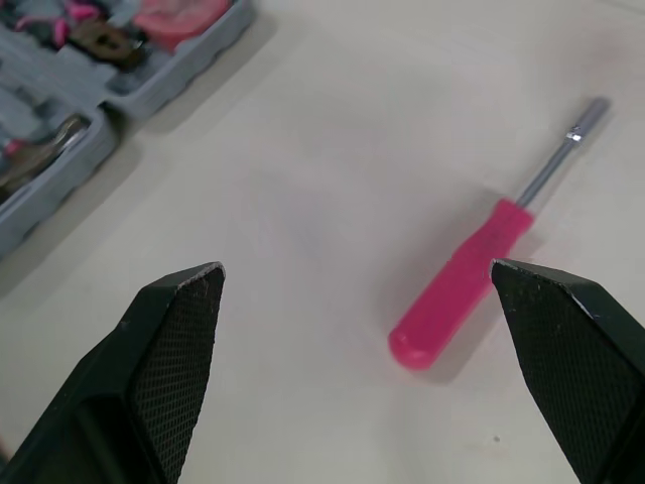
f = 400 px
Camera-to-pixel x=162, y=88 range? 23.1 centimeters
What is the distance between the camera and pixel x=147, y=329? 6.5 centimeters
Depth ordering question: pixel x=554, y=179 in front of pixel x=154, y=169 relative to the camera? Yes
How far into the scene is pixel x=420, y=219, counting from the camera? 19.1 centimeters
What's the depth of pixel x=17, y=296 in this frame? 19.6 centimeters
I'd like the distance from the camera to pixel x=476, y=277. 16.1 centimeters
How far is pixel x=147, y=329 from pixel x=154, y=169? 17.6 centimeters
